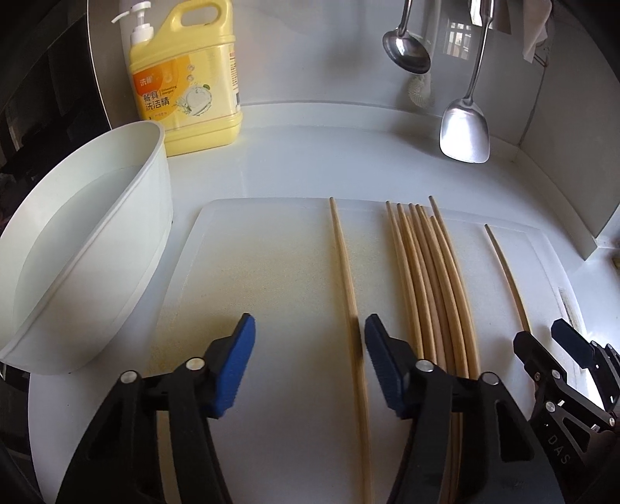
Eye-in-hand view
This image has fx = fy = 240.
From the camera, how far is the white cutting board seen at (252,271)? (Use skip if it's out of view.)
about 15.0 centimetres
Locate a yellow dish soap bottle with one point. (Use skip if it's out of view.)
(186,85)
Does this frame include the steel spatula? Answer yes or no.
yes
